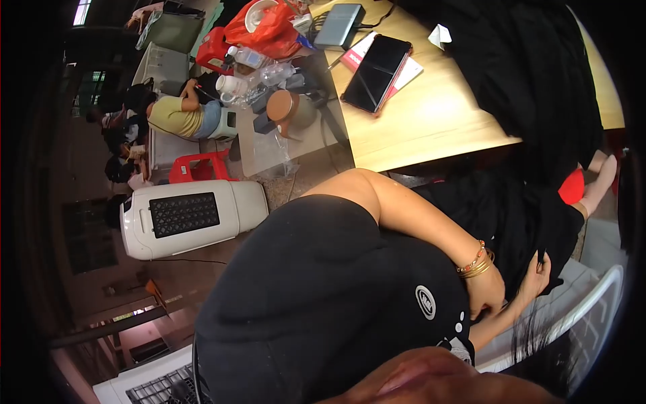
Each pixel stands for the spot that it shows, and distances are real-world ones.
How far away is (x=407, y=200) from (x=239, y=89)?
80.1 cm

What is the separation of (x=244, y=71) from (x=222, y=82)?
0.123 m

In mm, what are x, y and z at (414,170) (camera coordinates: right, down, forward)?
(470, -167, 928)

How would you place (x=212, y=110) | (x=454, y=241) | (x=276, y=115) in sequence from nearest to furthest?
(x=454, y=241) < (x=276, y=115) < (x=212, y=110)

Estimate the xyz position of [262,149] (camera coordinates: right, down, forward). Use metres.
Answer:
(-0.207, -0.201, 0.723)

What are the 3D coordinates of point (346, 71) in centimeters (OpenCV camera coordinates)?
(5.4, -25.8, 34.2)

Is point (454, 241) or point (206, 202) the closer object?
point (454, 241)

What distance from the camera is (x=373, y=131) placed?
1.121 feet

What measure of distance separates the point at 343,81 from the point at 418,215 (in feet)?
0.934

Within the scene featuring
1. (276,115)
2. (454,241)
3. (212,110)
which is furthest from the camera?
(212,110)

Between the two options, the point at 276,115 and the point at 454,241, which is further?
the point at 276,115

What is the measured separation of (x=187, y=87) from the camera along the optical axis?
1098mm

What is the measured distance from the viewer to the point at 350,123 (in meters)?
0.359

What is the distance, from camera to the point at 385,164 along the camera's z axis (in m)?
0.336

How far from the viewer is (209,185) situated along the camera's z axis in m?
1.045

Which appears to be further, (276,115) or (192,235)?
(192,235)

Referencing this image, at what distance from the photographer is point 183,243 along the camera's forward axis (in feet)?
2.782

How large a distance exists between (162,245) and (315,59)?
3.209 feet

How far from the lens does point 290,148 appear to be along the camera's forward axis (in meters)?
0.657

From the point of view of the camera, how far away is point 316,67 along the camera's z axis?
1.664ft

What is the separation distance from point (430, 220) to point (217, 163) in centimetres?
164.9

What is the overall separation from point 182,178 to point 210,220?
581 mm

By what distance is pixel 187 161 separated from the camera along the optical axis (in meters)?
1.321
